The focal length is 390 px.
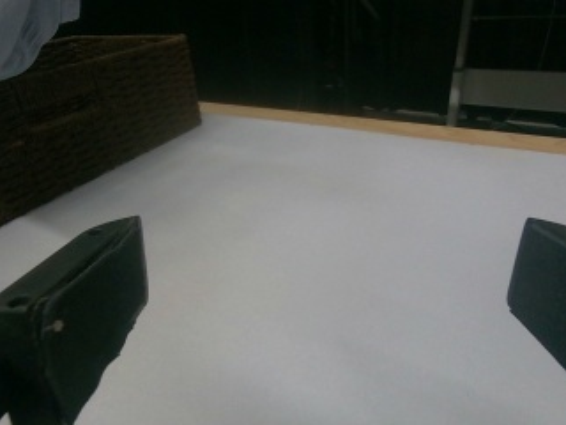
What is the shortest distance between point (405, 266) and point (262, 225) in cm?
12.2

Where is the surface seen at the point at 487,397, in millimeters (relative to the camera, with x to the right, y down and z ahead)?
(99, 90, 184)

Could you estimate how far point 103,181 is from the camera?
1.407ft

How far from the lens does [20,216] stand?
0.378 meters

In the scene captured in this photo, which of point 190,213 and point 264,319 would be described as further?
point 190,213

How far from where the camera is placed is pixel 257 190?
381 mm

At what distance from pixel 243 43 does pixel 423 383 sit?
1685 mm

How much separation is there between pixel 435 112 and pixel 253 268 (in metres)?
1.899

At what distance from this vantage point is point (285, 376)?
0.675ft

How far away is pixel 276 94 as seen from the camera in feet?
5.732

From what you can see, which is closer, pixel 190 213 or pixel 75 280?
pixel 75 280

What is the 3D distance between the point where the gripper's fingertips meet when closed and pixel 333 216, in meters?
0.218

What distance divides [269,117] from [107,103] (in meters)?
0.227

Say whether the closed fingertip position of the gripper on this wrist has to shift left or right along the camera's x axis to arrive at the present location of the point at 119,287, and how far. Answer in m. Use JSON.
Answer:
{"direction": "left", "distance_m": 0.043}

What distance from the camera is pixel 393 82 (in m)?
1.892

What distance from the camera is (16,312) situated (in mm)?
55

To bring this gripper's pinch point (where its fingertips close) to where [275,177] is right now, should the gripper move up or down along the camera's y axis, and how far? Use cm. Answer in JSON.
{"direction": "up", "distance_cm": 4.2}

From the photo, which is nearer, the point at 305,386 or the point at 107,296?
the point at 107,296

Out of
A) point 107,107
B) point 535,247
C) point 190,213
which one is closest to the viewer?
point 535,247

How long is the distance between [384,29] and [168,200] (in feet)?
5.678

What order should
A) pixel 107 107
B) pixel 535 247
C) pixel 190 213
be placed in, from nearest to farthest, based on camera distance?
pixel 535 247 < pixel 190 213 < pixel 107 107

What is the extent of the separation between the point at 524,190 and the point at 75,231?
40.1 cm

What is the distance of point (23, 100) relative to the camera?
0.359 meters

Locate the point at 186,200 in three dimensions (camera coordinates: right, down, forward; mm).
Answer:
(-94, -11, 376)

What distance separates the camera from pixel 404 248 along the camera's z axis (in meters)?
0.283

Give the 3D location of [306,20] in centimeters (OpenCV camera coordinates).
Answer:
(10.0, -79.6, 158.6)

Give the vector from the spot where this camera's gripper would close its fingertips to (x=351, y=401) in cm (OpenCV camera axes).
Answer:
(2.4, 8.7, 7.8)
